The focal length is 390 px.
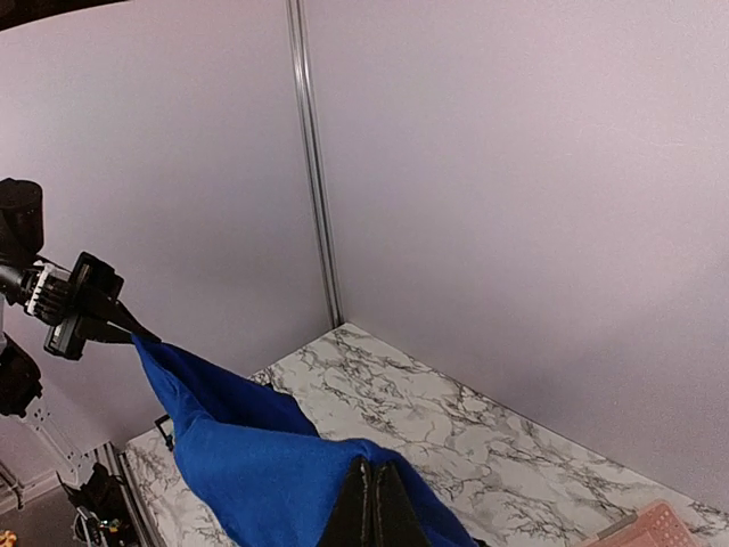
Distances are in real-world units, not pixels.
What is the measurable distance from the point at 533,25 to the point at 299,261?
2.557 ft

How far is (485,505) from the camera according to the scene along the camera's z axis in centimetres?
57.4

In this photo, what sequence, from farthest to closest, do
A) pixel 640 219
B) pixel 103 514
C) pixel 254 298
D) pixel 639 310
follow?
1. pixel 254 298
2. pixel 103 514
3. pixel 639 310
4. pixel 640 219

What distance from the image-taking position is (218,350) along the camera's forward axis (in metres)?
0.91

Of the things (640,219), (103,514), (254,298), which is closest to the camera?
(640,219)

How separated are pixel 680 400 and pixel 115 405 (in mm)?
1141

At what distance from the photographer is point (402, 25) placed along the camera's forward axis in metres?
0.60

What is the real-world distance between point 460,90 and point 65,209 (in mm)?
754

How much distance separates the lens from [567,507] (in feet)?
1.74

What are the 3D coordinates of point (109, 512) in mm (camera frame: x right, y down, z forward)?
(-505, 473, 548)

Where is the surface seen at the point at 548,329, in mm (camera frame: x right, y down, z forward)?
(321, 102, 630)

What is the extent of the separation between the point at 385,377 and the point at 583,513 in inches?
21.34

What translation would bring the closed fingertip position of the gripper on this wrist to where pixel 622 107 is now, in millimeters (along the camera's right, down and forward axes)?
(335, -268, 309)

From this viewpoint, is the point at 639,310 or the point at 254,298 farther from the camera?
the point at 254,298

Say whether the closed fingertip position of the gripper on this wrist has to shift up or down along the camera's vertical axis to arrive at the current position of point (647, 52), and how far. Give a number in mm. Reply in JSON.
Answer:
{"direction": "up", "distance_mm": 327}

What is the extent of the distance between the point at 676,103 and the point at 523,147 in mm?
246

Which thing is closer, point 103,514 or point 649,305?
point 649,305

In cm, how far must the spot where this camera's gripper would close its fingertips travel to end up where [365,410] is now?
76.6

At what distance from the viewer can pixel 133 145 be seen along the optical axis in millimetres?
647

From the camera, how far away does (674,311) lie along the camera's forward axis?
43.6 cm

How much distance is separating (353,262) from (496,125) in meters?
0.54

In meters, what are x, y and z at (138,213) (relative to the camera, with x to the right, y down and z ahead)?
(-0.464, -0.119, 0.694)

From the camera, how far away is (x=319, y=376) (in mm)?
934

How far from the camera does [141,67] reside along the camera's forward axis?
1.980 feet

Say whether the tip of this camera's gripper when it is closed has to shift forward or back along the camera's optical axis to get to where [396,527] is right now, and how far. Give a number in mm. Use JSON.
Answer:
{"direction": "back", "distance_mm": 32}

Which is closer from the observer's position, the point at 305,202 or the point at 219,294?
the point at 219,294

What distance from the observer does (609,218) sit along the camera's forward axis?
18.78 inches
